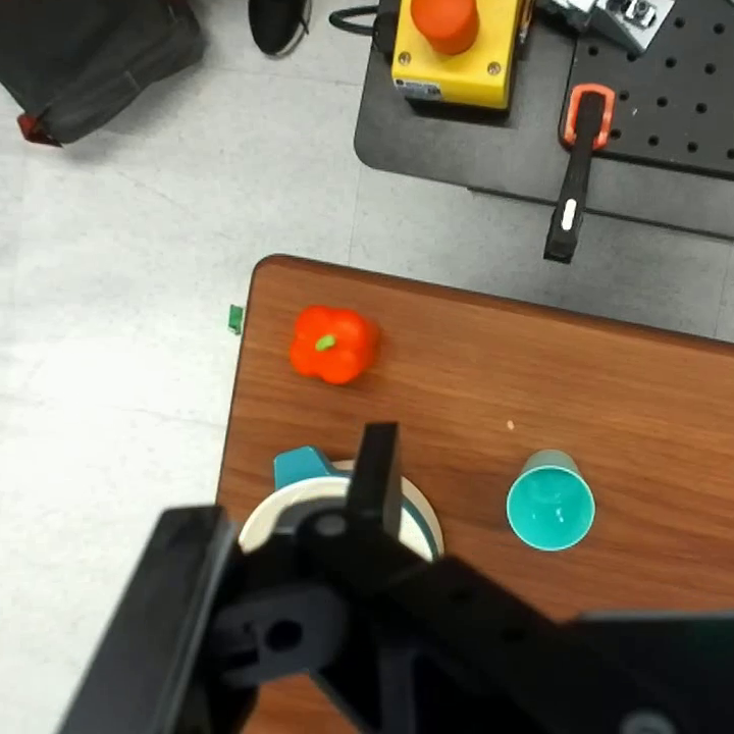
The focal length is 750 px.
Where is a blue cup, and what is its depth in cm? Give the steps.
Location: (551, 501)
Edge pixels: (525, 463), (571, 546)
Span in the image = √((571 - 525)² + (546 - 463)²) = 95 px
True span ≈ 5.4 cm
Distance = focal length · true span / span in the image = 750 · 5.4 / 95 = 42.6 cm
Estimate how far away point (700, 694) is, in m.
0.080
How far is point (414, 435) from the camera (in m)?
0.497
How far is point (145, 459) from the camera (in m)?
1.343
